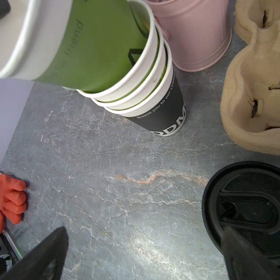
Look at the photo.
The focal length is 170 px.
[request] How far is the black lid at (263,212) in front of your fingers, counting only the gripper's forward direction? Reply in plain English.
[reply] The gripper's remaining advance to be level with the black lid at (263,212) is 0.037 metres.
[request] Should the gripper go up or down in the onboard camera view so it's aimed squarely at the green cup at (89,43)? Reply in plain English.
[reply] To aim directly at the green cup at (89,43), the end effector must shift, in its own camera frame, up.
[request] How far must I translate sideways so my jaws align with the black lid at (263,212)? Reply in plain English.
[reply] In the left-right direction, the black lid at (263,212) is displaced from the claw by 0.102 metres right.
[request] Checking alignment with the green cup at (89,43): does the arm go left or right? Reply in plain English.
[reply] Measured against the claw, the green cup at (89,43) lies left.
